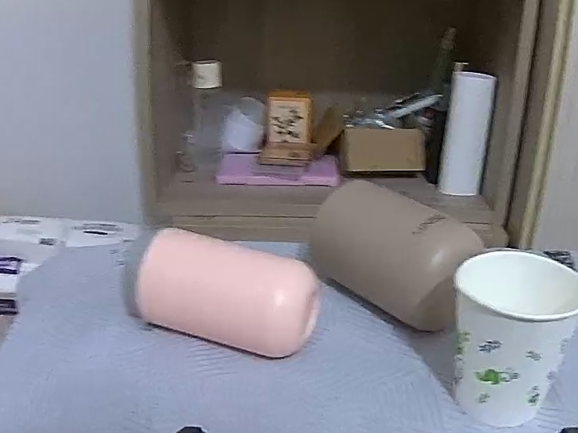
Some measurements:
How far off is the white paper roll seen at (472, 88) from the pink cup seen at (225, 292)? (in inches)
Around 22.3 inches
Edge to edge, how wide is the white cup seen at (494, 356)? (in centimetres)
Around 6.2 centimetres
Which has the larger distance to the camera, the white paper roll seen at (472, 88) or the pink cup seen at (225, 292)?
The white paper roll
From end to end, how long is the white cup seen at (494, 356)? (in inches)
Around 3.9 inches
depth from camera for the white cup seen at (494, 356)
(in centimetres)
Around 30.0 centimetres
